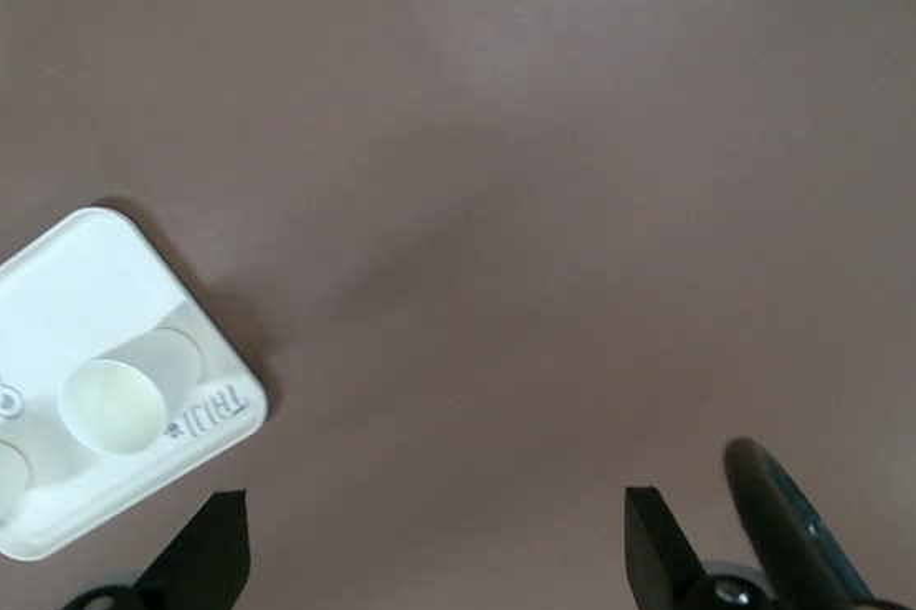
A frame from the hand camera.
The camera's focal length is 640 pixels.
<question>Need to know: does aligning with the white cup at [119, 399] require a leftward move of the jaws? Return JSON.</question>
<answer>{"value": true}</answer>
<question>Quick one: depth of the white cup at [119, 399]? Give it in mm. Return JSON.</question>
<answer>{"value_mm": 455}</answer>
